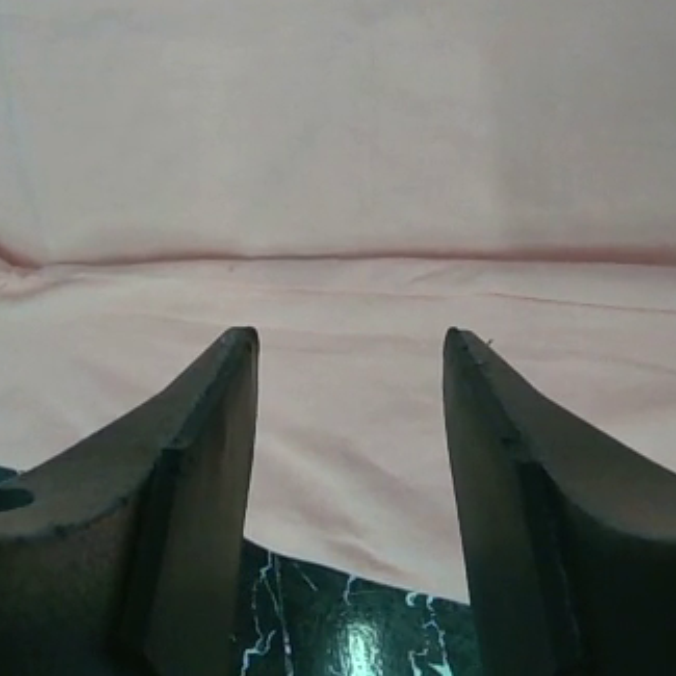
fingertip-to-cloth seen at [352, 44] distance	15.8 centimeters
